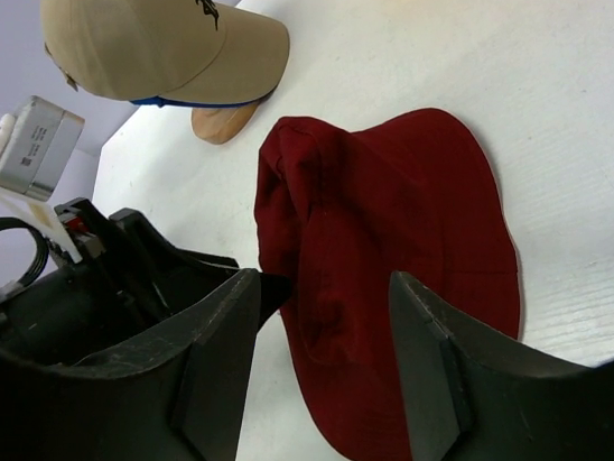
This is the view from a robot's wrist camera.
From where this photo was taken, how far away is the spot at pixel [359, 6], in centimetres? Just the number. 45.3
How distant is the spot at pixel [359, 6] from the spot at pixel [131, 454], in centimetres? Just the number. 47.9
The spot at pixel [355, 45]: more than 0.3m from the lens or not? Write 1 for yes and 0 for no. 1
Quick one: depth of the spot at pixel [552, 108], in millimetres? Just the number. 271
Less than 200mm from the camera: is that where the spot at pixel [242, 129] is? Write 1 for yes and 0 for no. 0
